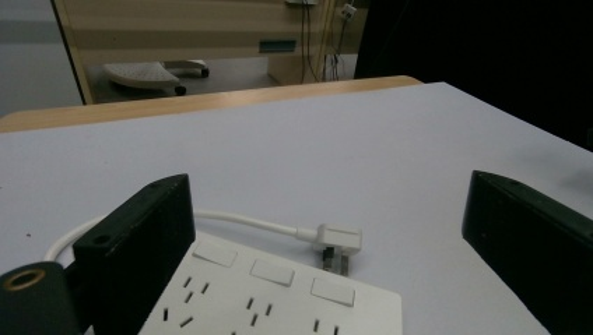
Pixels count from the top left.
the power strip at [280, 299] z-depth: 20.0 centimetres.
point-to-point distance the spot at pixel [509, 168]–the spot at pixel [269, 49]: 133.3 centimetres.
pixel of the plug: [337, 242]
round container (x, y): Not in this picture.
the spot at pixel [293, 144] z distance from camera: 39.8 centimetres.
